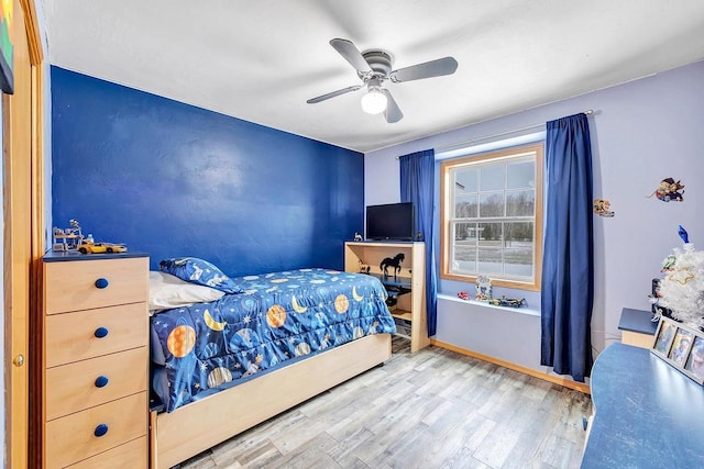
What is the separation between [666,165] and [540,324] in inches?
61.0

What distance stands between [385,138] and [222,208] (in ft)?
6.97

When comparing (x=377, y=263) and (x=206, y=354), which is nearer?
(x=206, y=354)

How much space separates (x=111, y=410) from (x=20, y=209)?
1.01 m

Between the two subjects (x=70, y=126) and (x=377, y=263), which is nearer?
(x=70, y=126)

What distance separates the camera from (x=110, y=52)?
6.23 ft

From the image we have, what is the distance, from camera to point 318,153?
3.75 meters

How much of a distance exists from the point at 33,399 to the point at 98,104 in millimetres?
2017

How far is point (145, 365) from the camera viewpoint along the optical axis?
1.52 metres

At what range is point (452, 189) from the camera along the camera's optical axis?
3557 millimetres

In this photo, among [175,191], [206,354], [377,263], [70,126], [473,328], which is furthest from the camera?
[377,263]

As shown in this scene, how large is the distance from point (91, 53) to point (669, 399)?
3.36 m

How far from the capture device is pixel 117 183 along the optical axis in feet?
7.52

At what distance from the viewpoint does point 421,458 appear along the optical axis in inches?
68.0

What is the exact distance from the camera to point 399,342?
3.60 meters

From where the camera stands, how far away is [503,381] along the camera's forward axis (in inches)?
103

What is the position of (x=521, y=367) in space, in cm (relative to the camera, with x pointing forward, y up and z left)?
(281, -129, -164)

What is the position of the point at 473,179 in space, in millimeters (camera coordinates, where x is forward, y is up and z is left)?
(3410, 645, -1425)

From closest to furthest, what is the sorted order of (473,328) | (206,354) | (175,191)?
1. (206,354)
2. (175,191)
3. (473,328)

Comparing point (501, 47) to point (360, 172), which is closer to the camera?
point (501, 47)

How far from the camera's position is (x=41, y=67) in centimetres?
145

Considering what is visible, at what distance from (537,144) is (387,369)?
268 centimetres

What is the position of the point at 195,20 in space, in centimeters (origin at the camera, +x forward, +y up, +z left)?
(161, 119, 87)
